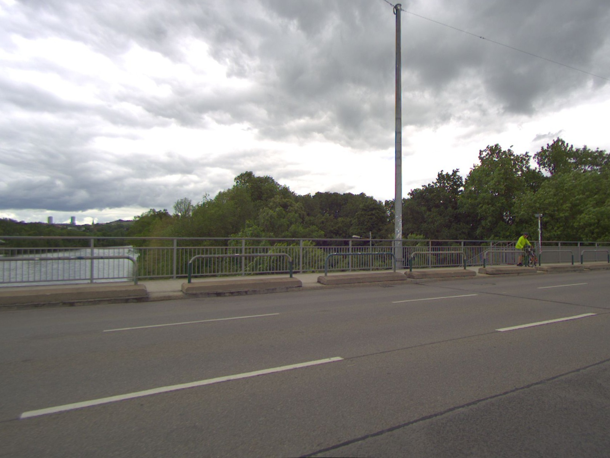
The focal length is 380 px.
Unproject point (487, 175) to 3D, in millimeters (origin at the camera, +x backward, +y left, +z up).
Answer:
(-44713, -22426, 6247)

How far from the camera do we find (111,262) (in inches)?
461

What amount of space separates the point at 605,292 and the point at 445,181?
1825 inches

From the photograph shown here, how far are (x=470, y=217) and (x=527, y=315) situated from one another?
4998 centimetres

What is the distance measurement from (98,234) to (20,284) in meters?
2.17

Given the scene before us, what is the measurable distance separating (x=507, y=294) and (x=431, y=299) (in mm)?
2505

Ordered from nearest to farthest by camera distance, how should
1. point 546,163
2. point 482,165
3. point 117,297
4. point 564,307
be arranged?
point 564,307 < point 117,297 < point 482,165 < point 546,163

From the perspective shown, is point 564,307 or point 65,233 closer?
point 564,307

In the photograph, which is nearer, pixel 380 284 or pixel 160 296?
pixel 160 296

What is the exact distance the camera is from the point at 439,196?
161 ft

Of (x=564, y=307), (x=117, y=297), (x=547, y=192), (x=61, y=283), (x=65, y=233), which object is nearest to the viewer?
(x=564, y=307)

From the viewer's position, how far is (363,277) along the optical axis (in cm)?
1227

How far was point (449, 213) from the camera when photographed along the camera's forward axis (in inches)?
2002

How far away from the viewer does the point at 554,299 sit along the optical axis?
846 cm

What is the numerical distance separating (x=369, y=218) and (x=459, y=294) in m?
58.8

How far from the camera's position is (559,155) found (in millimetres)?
47967

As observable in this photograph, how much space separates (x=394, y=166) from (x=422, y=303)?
1048 cm

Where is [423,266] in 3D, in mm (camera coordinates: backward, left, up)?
(-16482, -5321, -1608)

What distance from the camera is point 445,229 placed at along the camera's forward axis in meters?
45.3

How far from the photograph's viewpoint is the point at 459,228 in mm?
46189

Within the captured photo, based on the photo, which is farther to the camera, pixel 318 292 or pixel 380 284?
pixel 380 284

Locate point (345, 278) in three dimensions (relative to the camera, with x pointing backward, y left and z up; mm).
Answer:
(-11919, -1325, -1526)

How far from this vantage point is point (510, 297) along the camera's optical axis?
8.83m
